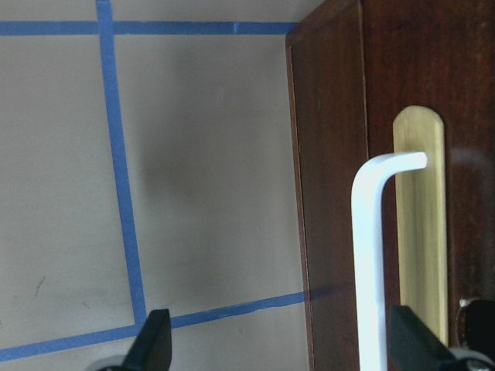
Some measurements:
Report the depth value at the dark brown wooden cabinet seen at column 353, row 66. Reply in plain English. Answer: I'd estimate 21.0 centimeters.
